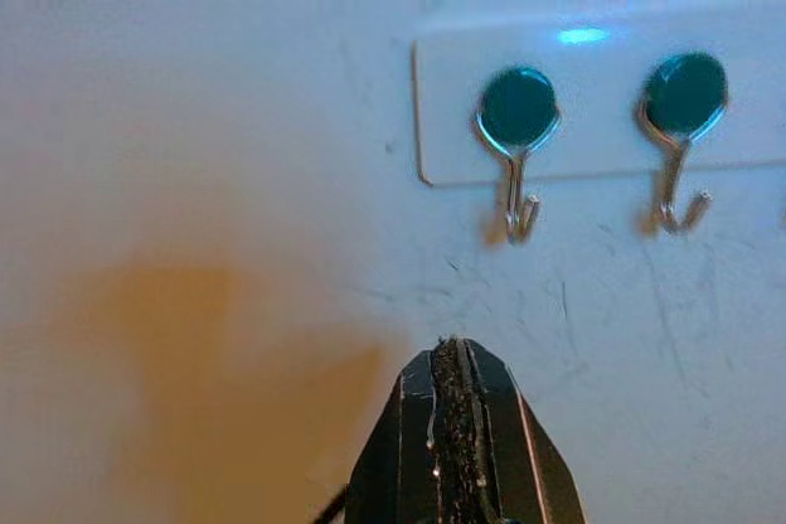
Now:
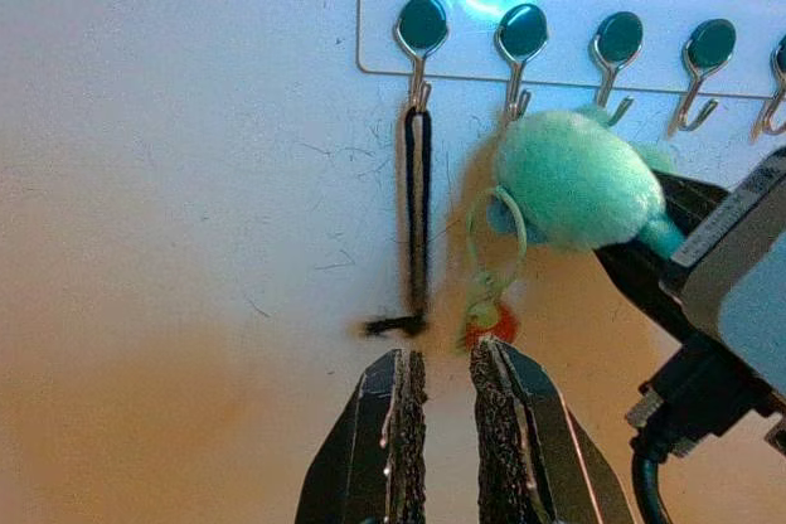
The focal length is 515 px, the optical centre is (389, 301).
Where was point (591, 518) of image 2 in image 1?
on the gripper
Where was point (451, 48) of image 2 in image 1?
[559, 138]
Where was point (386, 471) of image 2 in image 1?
on the gripper
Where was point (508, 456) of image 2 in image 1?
on the gripper
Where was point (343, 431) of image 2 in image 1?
on the gripper
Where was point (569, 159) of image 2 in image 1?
moved
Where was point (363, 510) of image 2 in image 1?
on the gripper
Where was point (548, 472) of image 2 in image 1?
on the gripper
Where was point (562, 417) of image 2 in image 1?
on the gripper
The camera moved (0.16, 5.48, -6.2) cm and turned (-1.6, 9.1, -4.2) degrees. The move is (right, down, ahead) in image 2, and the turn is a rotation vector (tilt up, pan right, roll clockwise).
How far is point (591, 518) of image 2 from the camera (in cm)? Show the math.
In image 1: it moves with the camera, so can't triangulate
Depth by eye ~ 6.5 cm
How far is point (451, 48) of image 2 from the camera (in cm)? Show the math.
In image 1: (559, 138)
Lens distortion: small
Corrected for the turn = (559, 138) rotated by (1.6, -9.1, 4.2) degrees = (485, 139)
Shift in y = 139 - 48 = 91 px
Pixels from centre = 139 - 301 = -162 px
Depth = (focal length * move down - pixels from centre * move ahead) / shift = (515 * 5.48 - (-162) * (-6.2)) / 91 = (2822.2 - 1004.4) / 91 = 1817.8 / 91 = 20.0 cm
